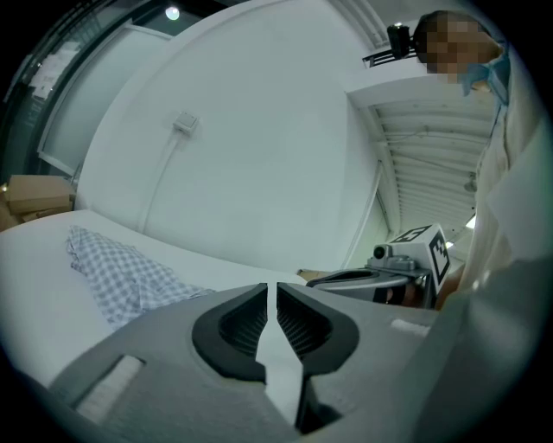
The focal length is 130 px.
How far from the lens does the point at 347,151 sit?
1039mm

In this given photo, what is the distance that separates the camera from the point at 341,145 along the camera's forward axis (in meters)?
0.974

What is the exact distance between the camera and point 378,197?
90.25 inches

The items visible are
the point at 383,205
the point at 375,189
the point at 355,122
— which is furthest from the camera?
the point at 383,205

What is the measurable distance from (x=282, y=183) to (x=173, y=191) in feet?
1.833

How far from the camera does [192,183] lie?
0.504 meters

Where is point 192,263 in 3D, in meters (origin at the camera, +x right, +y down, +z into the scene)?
(-0.306, 0.162, 0.429)

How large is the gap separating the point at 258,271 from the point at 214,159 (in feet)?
1.863

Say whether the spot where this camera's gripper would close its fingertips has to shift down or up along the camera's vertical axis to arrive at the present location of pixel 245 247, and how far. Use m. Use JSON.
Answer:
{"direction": "down", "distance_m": 0.103}

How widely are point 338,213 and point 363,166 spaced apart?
0.700 meters

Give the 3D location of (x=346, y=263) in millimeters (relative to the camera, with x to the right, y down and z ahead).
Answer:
(936, 567, 1535)

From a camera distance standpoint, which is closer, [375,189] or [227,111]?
[227,111]

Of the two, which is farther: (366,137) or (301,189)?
(366,137)

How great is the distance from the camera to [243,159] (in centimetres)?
59.7

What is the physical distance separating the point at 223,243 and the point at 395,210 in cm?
373.5

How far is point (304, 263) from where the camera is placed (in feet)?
3.478

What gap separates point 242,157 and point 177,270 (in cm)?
54.7

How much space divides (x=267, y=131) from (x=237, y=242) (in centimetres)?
62.2

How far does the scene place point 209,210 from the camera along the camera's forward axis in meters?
0.569

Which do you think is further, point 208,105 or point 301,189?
point 301,189

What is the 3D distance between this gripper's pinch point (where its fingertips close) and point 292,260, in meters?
0.901

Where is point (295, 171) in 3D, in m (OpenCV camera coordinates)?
(0.135, -0.302, 0.782)

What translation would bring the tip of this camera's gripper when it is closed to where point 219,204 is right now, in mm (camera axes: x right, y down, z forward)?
(-267, -126, 476)

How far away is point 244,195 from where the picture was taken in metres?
0.647

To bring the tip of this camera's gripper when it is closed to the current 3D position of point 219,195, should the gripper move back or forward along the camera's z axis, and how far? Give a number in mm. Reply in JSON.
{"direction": "forward", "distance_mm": 469}

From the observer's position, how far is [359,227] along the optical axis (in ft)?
5.084

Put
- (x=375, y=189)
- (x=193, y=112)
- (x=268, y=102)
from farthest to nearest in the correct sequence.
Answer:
(x=375, y=189), (x=268, y=102), (x=193, y=112)
